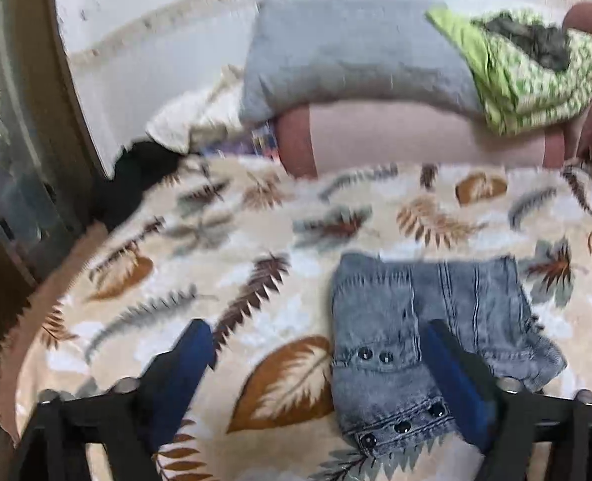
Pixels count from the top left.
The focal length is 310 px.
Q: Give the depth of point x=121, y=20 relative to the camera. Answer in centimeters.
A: 80.9cm
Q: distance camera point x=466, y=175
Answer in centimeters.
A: 62.2cm
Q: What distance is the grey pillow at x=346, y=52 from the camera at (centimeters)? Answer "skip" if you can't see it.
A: 61.2cm
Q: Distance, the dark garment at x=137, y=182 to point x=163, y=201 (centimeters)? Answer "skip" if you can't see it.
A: 10.6cm
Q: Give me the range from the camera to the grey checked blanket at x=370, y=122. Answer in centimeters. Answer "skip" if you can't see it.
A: skip
